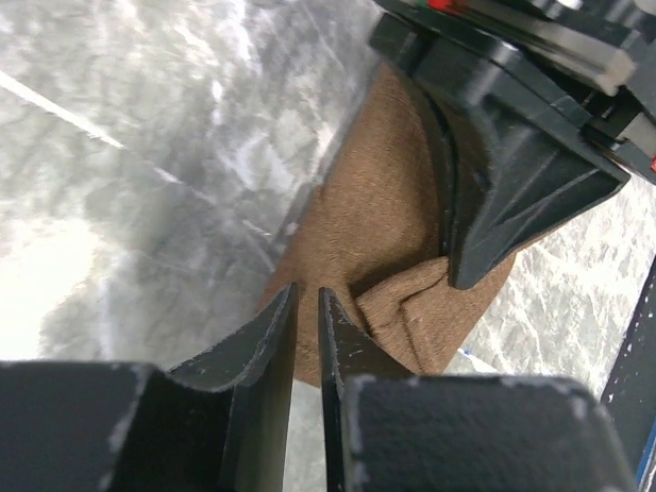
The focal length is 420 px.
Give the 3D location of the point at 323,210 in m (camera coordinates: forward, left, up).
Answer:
(0.185, 0.002, 0.016)

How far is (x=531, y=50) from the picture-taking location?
3.67 inches

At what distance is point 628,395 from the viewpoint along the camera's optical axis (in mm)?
298

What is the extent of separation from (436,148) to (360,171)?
44 millimetres

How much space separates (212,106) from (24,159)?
7.1 centimetres

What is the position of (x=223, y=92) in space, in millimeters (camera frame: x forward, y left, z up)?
(174, 44, 64)

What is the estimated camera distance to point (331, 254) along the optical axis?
18.2 centimetres

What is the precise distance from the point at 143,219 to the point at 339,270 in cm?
8.3

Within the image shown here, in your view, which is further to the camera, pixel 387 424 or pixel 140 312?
pixel 140 312

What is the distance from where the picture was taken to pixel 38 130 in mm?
148

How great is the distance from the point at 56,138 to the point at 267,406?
13.0cm

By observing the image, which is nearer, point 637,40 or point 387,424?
point 387,424

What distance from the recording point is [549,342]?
263 mm

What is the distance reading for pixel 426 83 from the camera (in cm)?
10.6

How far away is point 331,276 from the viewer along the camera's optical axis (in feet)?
0.590

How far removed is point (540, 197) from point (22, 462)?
0.166 meters

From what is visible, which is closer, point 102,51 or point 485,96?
point 485,96

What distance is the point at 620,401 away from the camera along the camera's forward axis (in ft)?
0.967

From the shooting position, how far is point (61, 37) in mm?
149

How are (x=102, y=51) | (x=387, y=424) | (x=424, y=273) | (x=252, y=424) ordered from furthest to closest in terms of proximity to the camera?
(x=424, y=273)
(x=102, y=51)
(x=252, y=424)
(x=387, y=424)

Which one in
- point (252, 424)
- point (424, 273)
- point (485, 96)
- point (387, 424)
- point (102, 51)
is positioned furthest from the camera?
point (424, 273)

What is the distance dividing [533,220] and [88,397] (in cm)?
17.7

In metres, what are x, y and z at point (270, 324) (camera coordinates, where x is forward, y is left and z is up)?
(0.105, 0.014, -0.020)
